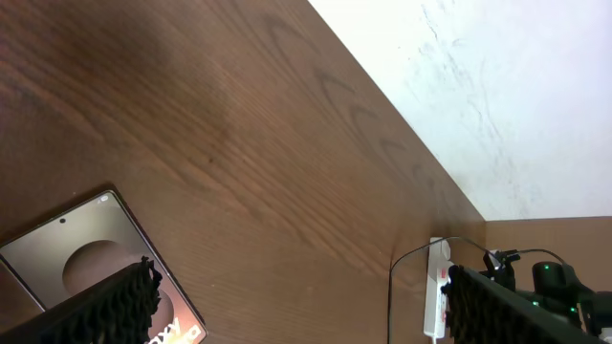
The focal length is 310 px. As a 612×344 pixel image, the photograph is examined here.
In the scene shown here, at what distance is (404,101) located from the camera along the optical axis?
651 millimetres

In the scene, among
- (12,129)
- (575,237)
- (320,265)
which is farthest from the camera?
(575,237)

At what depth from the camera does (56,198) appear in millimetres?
230

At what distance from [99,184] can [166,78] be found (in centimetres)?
11.9

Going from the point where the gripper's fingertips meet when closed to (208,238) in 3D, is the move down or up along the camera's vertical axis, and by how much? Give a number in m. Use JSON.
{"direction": "down", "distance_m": 0.033}

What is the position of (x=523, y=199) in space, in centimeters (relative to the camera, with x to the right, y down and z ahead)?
(63.2, 7.9, 90.6)

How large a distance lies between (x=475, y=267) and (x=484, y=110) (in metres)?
0.551

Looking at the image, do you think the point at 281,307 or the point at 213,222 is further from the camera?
the point at 281,307

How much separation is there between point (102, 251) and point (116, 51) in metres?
0.173

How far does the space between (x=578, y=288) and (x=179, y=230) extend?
69.1 centimetres

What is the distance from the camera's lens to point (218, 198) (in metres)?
0.329

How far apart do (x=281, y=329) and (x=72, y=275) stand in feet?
0.750

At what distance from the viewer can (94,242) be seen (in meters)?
0.236

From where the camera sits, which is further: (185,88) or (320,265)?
(320,265)

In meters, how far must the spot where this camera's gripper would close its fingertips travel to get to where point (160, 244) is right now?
0.230

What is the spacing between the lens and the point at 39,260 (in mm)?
214

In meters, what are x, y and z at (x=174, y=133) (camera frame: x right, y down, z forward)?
(-0.131, -0.038, 0.303)

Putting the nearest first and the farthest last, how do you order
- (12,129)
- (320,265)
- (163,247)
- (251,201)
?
(12,129) < (163,247) < (251,201) < (320,265)

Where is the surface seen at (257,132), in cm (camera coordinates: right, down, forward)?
(-6.2, -4.9, 38.1)

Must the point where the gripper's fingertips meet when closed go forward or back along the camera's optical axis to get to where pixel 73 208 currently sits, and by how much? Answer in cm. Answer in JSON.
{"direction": "forward", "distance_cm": 13.4}

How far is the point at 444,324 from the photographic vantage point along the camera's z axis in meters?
0.649

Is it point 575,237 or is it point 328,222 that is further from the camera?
point 575,237

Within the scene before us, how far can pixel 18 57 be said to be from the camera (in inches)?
8.81

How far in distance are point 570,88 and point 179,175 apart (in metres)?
0.637

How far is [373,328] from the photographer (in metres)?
0.506

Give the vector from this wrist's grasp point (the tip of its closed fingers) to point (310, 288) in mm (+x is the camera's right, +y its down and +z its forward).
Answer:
(3, 120, 317)

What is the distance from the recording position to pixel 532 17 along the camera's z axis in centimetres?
43.6
